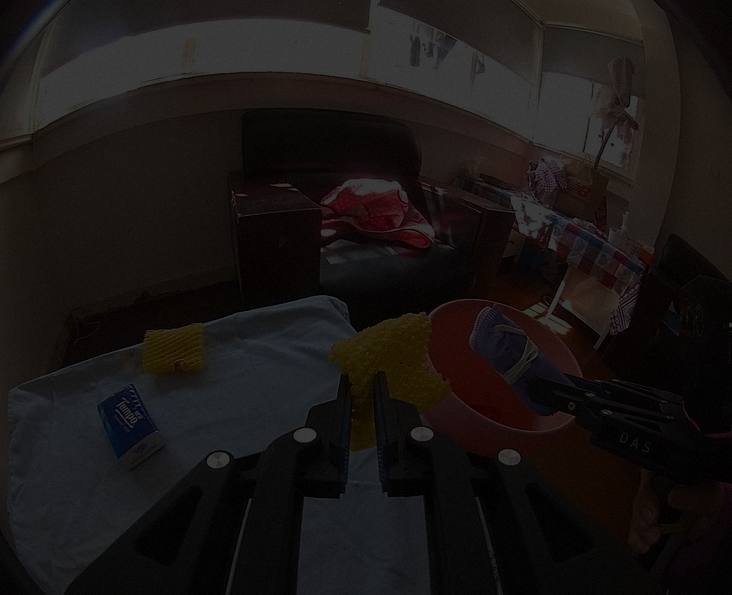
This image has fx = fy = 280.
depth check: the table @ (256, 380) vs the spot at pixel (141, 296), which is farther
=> The spot at pixel (141, 296).
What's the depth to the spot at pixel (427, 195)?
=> 102.7 cm.
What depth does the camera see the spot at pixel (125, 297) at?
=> 100.5 cm.
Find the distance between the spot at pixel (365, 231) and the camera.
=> 89.1 cm.
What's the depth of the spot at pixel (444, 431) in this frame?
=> 26.2 cm.
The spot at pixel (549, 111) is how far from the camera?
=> 147.3 cm.
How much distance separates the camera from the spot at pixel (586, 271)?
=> 108.0 cm.
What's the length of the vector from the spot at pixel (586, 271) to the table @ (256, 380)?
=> 149.2 cm.
